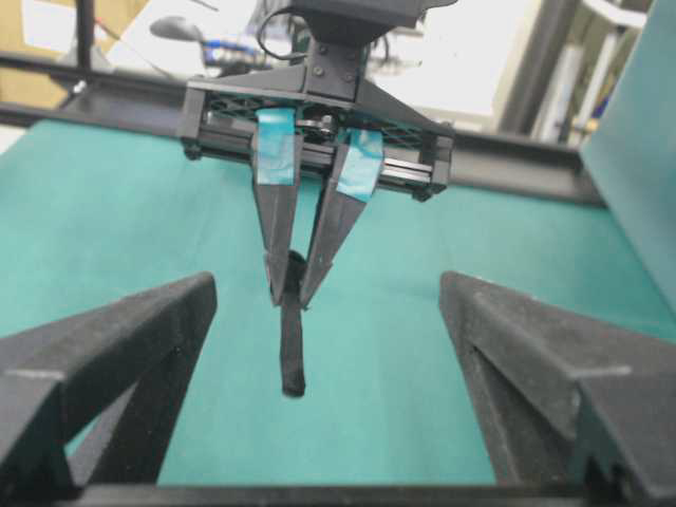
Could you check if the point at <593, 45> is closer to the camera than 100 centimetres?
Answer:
no
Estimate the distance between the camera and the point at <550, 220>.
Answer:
Estimated at 82.8 centimetres.
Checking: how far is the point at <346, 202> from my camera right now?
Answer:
About 30.9 centimetres from the camera.
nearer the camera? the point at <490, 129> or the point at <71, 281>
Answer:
That's the point at <71, 281>.
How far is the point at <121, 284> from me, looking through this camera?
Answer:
Close to 56.1 centimetres.
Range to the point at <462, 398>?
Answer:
51.8 centimetres, roughly.
